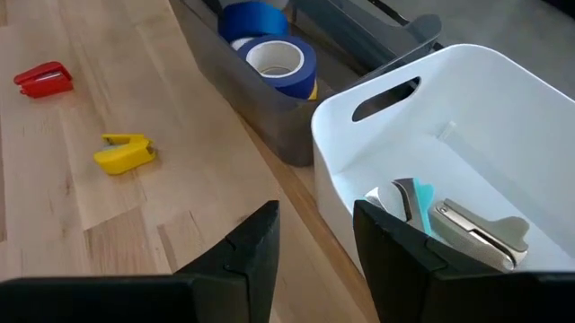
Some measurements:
To place the white bin at column 476, row 135 at the grey bin at column 364, row 48, which direction across the image would it travel, left or right?
[a] right [b] left
b
Which direction, right or left, gets the grey bin at column 364, row 48 over to the yellow stapler?
[a] left [b] right
a
To place the grey bin at column 364, row 48 at the white bin at column 476, row 135, would a person move it down or up in the picture?
[a] up [b] down
b
Is the yellow stapler narrow enough to fit between fingers with a 5 cm opening?
[a] No [b] Yes
b
